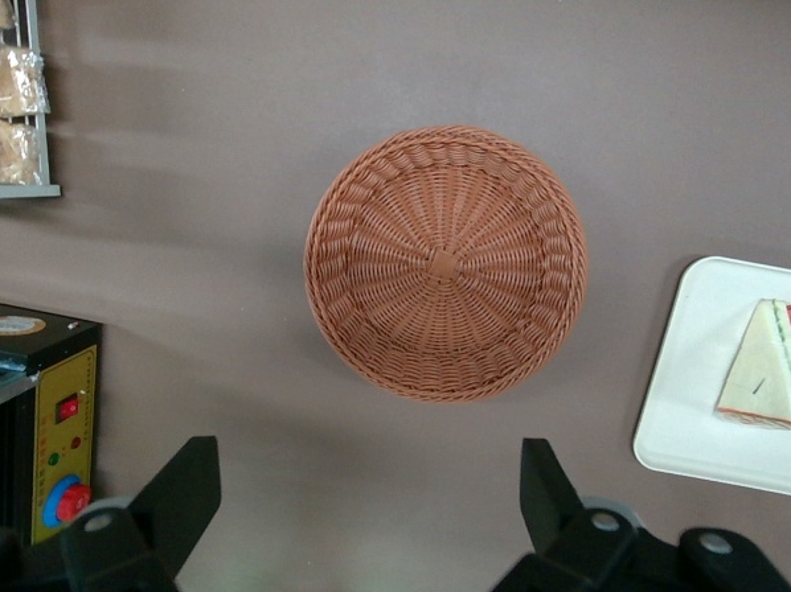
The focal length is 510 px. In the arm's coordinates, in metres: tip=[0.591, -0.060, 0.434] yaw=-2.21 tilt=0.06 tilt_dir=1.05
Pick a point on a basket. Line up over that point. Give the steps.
Basket: at (443, 263)
Spot straight below the gripper: (423, 263)
Error right in the picture ≈ 0.023 m
Error up in the picture ≈ 0.001 m
Picture right, in the arm's axes = (cos(yaw), sin(yaw)) = (cos(-2.21), sin(-2.21)) = (-0.597, -0.803)
Picture up, in the arm's axes = (-sin(yaw), cos(yaw)) = (0.803, -0.597)
Move = error right × picture right + error up × picture up = 0.023 × (-0.597, -0.803) + 0.001 × (0.803, -0.597) = (-0.013, -0.019) m
New position = tip + move = (0.591, -0.060) + (-0.013, -0.019) = (0.578, -0.079) m
Distance to move = √((-0.013)² + (-0.019)²) = 0.023 m
Lined up before moving (within 0.02 m)? 0.023 ≥ 0.02, so no
